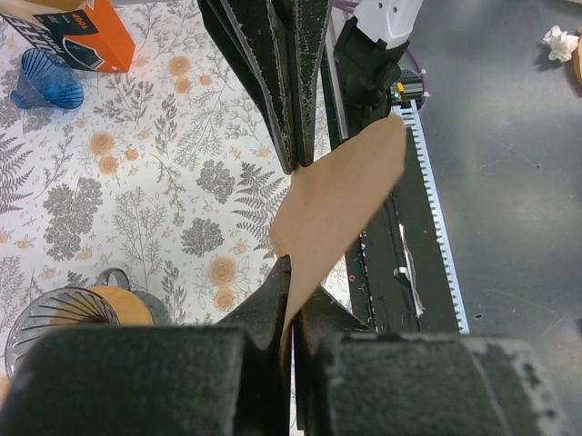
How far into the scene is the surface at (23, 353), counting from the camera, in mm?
343 mm.
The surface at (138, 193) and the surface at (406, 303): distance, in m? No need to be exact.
0.43 m.
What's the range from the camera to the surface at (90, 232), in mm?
528 mm.
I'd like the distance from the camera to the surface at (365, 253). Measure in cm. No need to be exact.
52 cm.
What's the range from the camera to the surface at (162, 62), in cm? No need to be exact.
60 cm.
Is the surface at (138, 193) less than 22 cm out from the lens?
No.
